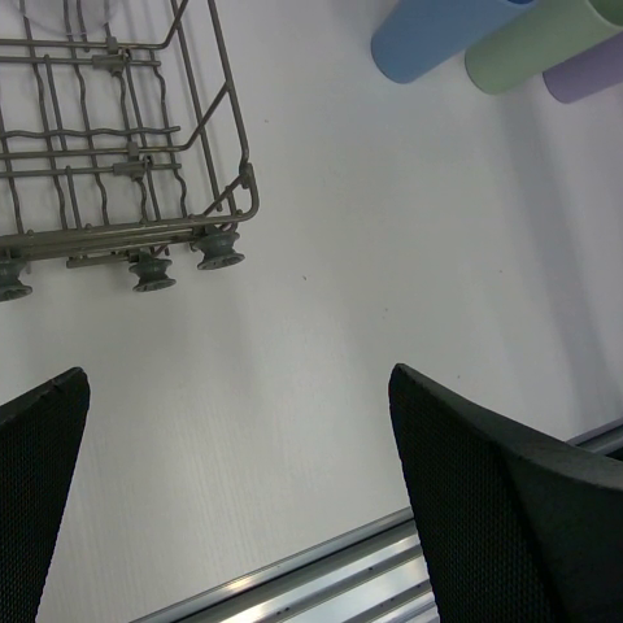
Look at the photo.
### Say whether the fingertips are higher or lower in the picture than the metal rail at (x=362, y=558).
Higher

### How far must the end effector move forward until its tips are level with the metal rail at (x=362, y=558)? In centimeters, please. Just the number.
2.5

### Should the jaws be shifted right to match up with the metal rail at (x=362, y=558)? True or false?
True

